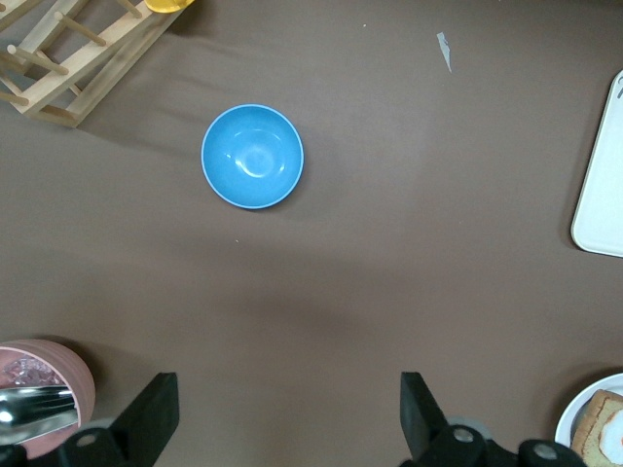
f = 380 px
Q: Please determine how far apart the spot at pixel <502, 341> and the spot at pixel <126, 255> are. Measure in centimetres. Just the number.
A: 59.0
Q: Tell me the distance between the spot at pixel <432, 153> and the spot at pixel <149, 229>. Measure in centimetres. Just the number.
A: 43.0
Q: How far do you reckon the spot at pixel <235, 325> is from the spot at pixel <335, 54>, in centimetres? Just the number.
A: 42.1
